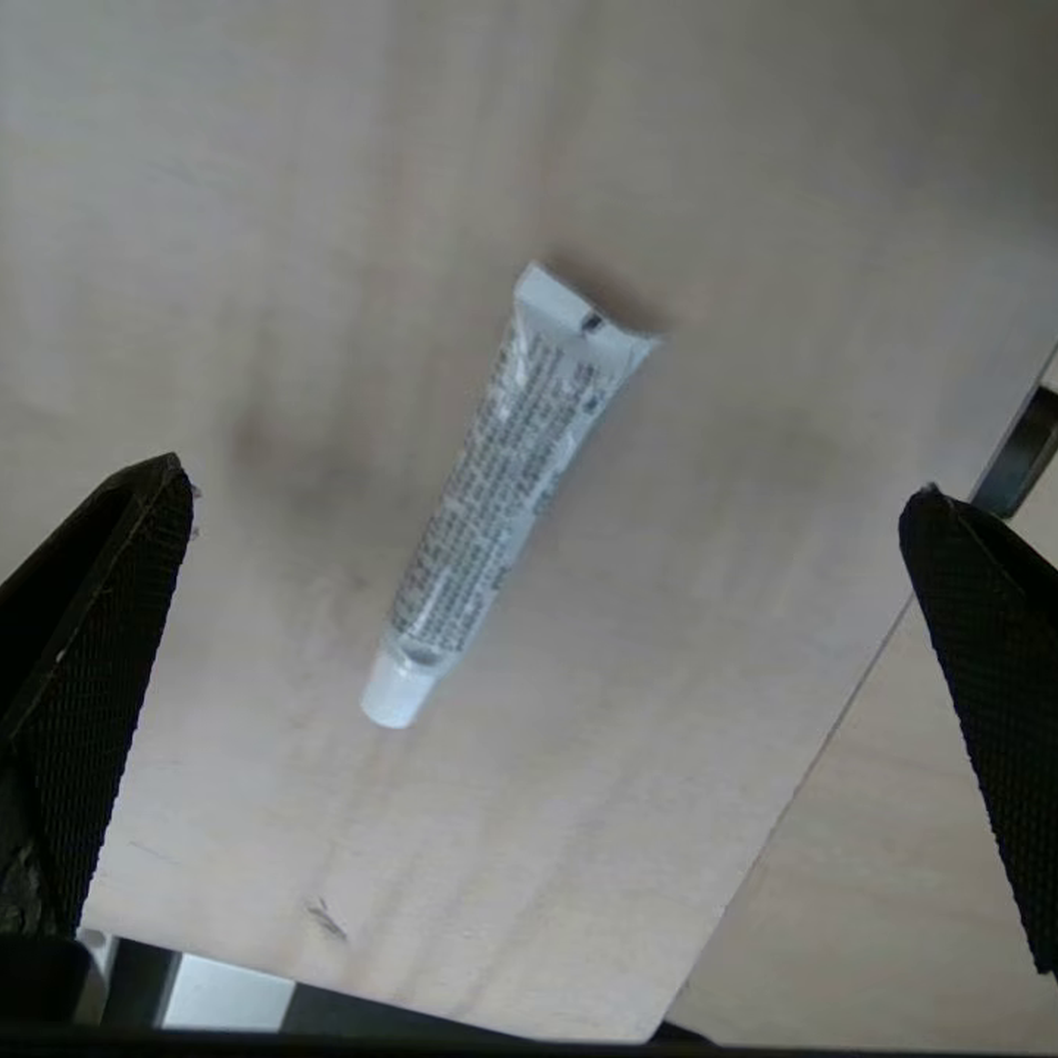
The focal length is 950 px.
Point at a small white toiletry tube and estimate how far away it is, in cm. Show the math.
Location: (495, 492)
Edge pixels: (381, 642), (607, 281)
Size in the image = √((607 − 381)² + (642 − 281)²) = 426 px
Physical size ≈ 5.9 cm
Distance from the camera = focal length × physical size ÷ size in the image = 950 × 5.9 ÷ 426 = 13.2 cm
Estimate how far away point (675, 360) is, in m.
0.125
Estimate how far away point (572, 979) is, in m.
0.179
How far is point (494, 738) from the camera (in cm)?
15.3
